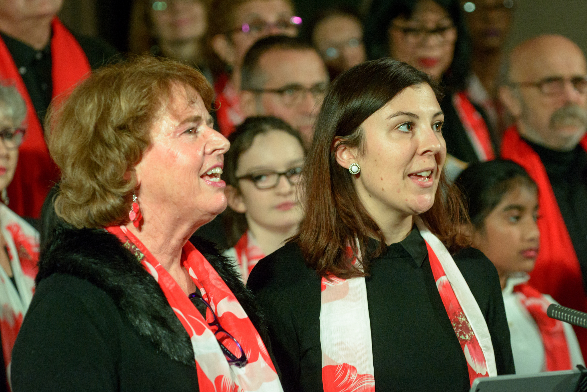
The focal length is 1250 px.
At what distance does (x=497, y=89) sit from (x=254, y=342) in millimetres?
4883

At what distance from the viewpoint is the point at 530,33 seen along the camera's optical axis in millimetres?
10680

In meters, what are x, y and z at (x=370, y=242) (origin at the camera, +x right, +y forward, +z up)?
(0.23, 3.77, -0.14)

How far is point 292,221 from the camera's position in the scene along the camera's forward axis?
5.62 m

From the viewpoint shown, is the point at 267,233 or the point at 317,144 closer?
the point at 317,144

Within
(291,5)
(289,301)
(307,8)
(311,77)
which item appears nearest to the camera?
(289,301)

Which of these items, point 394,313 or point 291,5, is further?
point 291,5

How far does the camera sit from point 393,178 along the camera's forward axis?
363 cm

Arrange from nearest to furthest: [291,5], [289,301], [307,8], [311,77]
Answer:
[289,301]
[311,77]
[291,5]
[307,8]

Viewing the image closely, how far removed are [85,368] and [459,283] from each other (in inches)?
55.3

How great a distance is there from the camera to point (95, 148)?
322cm

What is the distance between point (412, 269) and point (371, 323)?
282mm

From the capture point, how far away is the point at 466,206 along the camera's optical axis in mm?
4711

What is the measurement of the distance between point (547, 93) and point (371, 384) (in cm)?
411

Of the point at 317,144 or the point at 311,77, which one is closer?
the point at 317,144

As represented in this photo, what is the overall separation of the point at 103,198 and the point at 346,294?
82cm

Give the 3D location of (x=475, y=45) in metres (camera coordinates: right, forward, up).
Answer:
(1.29, 8.87, 1.06)

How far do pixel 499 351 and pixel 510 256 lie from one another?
1681 millimetres

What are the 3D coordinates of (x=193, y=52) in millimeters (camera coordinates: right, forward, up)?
(-646, 8109, 924)

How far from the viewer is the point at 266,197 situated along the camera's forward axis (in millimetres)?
5605

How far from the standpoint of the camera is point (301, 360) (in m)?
3.66

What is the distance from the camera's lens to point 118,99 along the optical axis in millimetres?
3236

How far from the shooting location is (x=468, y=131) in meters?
7.37
